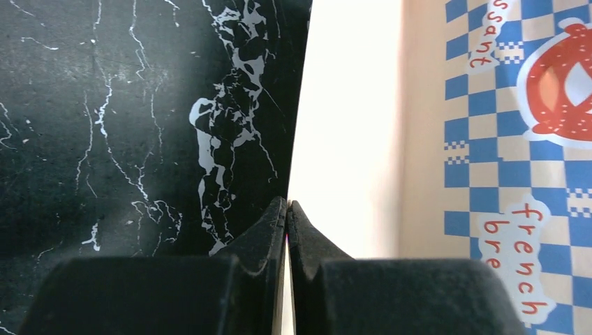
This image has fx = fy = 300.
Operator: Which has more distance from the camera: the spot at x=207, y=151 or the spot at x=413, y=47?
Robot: spot at x=413, y=47
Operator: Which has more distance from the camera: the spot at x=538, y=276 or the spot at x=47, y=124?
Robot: spot at x=538, y=276
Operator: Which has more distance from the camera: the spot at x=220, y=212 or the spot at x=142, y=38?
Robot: spot at x=220, y=212
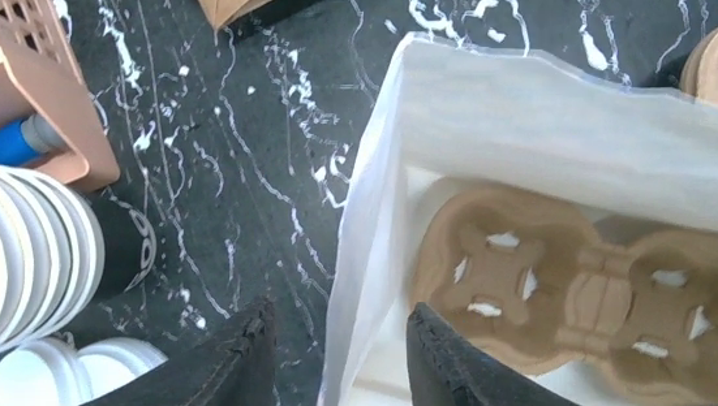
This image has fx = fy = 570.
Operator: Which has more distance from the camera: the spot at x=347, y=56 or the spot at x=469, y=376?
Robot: spot at x=347, y=56
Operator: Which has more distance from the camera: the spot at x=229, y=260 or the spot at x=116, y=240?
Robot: spot at x=229, y=260
